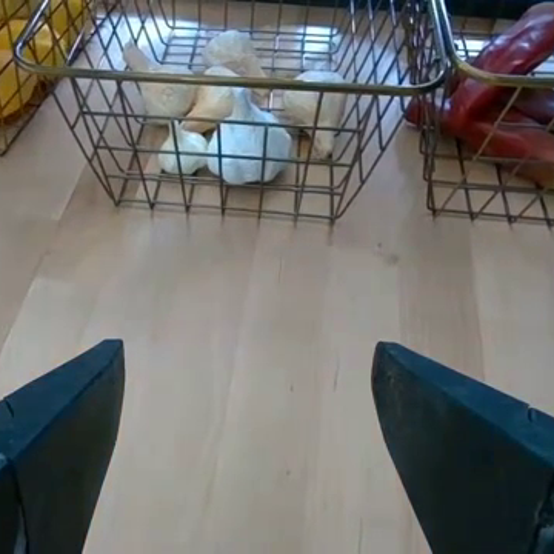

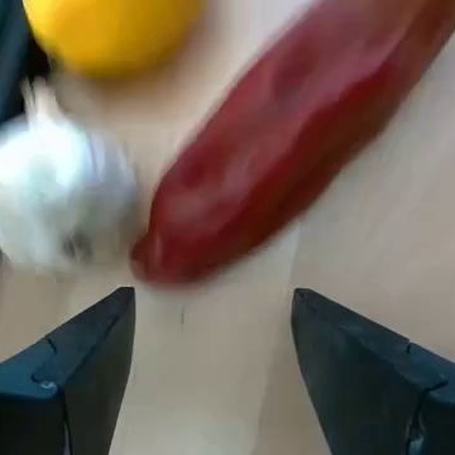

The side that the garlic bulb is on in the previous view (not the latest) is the left.
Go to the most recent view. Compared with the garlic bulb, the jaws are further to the right in the image.
